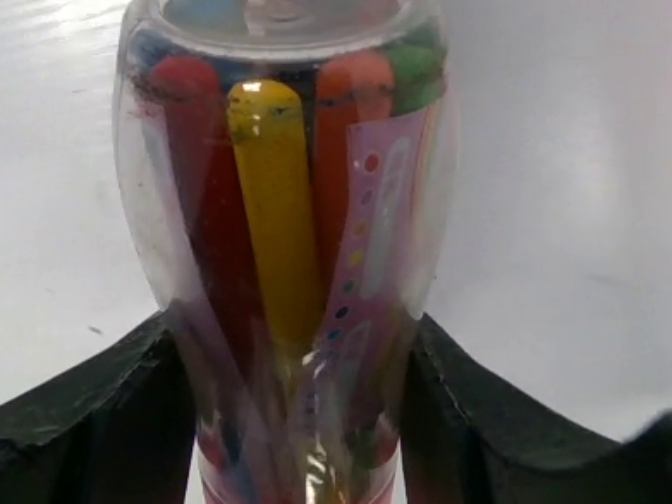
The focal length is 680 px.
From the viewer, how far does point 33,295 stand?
8.44 inches

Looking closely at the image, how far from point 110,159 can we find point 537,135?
0.124 metres

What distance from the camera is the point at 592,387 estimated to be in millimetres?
242

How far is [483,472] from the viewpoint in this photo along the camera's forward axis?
0.063 metres

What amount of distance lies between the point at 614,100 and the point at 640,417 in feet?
0.404

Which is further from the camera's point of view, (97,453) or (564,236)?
(564,236)

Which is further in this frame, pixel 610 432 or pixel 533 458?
pixel 610 432

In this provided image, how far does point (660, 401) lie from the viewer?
0.807ft

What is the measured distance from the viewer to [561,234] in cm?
21.2

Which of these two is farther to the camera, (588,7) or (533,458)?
(588,7)

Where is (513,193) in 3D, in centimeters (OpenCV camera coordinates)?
(5.3, -1.8, 20.4)

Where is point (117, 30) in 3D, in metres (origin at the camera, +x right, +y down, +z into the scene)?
(-0.058, -0.059, 0.177)

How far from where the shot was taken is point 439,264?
0.704 feet

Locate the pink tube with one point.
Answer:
(284, 219)

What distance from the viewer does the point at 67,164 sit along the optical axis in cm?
19.4

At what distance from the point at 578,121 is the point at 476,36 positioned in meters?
0.040

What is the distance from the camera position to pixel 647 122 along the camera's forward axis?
0.195m

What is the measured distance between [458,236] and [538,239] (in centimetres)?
2.6
